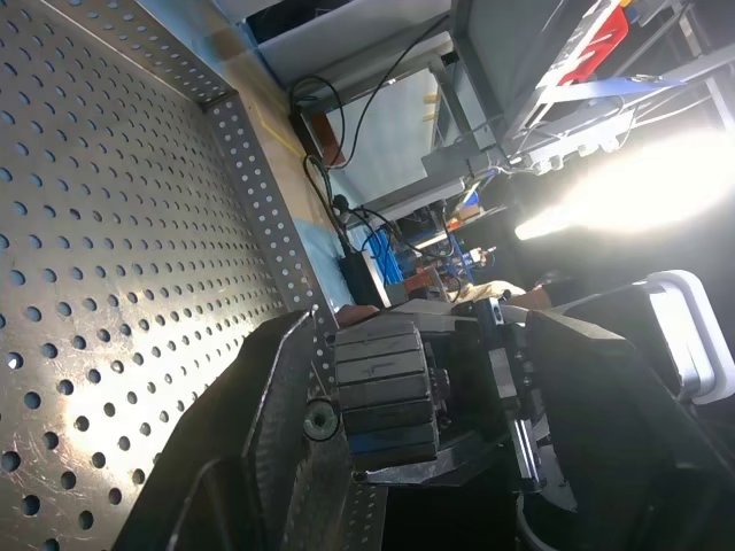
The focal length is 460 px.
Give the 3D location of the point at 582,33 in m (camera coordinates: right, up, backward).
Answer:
(0.253, 0.289, -0.522)

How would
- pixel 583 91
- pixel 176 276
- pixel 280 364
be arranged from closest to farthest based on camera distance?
pixel 280 364 < pixel 176 276 < pixel 583 91

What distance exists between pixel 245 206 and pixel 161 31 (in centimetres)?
16.4

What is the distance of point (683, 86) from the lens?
39.54 inches

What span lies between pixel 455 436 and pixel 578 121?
100.8 centimetres

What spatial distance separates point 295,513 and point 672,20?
1.317 meters

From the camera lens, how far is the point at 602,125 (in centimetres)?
100.8

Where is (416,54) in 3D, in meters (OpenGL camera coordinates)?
(0.116, 0.530, -1.053)

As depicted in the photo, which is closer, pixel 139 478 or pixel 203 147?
pixel 139 478

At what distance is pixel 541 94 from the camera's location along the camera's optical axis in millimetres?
732

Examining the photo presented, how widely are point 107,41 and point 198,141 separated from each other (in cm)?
10.3

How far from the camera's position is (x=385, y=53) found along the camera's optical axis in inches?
39.09

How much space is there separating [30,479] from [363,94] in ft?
3.502

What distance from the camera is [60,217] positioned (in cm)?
19.3

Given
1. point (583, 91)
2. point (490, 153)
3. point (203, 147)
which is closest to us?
point (203, 147)

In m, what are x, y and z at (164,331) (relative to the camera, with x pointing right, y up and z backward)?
(-0.104, -0.027, -0.233)

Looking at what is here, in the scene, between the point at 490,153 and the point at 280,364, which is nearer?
the point at 280,364

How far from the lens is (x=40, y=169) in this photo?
193 mm

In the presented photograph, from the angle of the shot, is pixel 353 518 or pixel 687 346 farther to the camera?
pixel 353 518

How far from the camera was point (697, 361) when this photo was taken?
0.496 feet

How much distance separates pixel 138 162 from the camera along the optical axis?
274 millimetres

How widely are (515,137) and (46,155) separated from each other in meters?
0.912

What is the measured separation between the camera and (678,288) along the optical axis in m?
0.158
